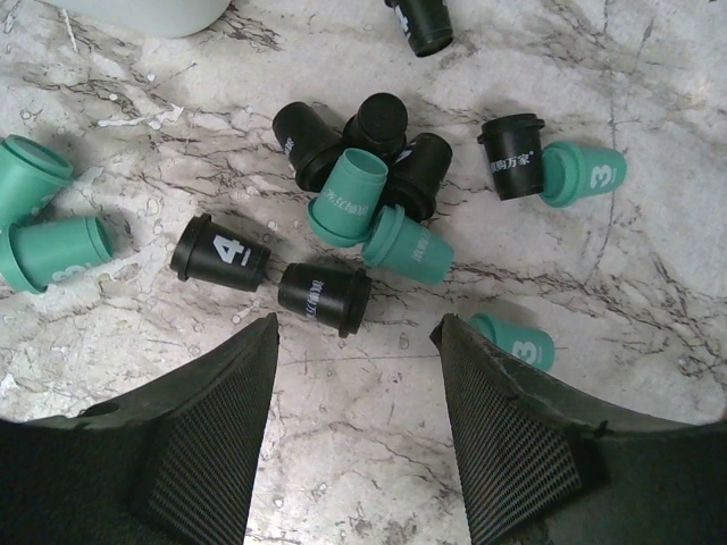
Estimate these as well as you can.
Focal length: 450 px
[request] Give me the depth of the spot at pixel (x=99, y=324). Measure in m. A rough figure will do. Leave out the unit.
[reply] 0.24
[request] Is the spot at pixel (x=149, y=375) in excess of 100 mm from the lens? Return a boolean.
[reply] True
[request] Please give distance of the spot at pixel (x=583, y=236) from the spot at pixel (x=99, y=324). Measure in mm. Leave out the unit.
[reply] 278
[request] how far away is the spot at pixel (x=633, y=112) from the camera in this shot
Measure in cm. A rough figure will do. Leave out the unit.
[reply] 28
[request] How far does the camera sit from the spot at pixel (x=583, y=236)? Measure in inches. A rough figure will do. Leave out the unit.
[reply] 10
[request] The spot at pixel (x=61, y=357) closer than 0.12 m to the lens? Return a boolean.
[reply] False
